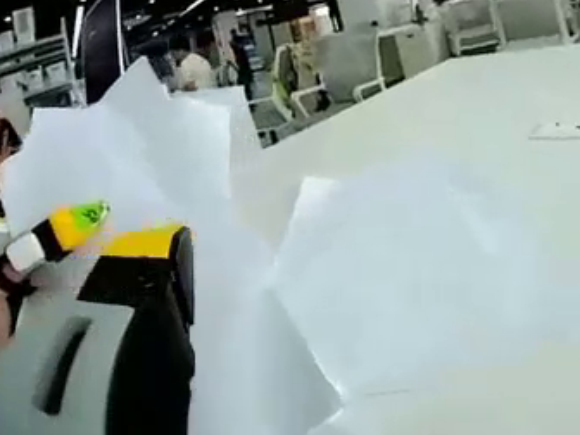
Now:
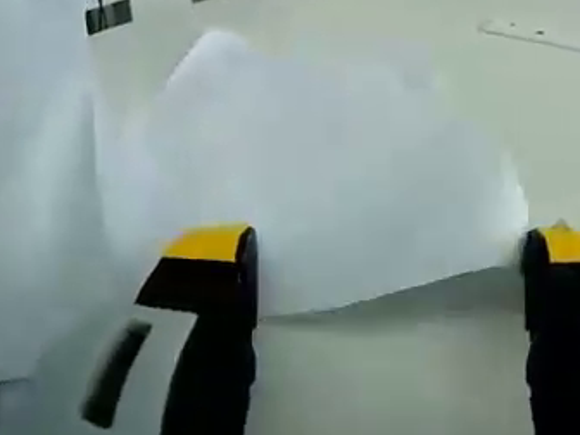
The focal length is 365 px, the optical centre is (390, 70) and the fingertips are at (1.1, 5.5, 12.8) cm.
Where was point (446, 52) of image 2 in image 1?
[506, 168]
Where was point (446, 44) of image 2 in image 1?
[505, 159]
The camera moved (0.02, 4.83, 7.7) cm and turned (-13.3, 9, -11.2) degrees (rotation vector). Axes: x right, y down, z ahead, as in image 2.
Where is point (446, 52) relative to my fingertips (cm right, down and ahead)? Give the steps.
Same point in image 1: (506, 168)
Lens distortion: too large to triangulate
Depth ≈ 31.1 cm
Right of the camera = (x - centre x) × depth / focal length = (446 - 390) × 31.1 / 365 = 4.8 cm
Down from the camera = (y - centre y) × depth / focal length = (52 - 70) × 31.1 / 365 = -1.5 cm
Offset = (right, down, depth) - fingertips = (4.8, -1.5, 31.1) - (1.1, 5.5, 12.8) = (3.7, -7.0, 18.3) cm
Would closing now pinch that exact spot? no
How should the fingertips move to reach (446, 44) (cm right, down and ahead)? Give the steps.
Same point in image 1: (505, 159)
Lens distortion: too large to triangulate
Depth ≈ 33.4 cm
Right of the camera = (x - centre x) × depth / focal length = (446 - 390) × 33.4 / 365 = 5.1 cm
Down from the camera = (y - centre y) × depth / focal length = (44 - 70) × 33.4 / 365 = -2.4 cm
Offset = (right, down, depth) - fingertips = (5.1, -2.4, 33.4) - (1.1, 5.5, 12.8) = (4.0, -7.9, 20.6) cm
Would closing now pinch that exact spot? no
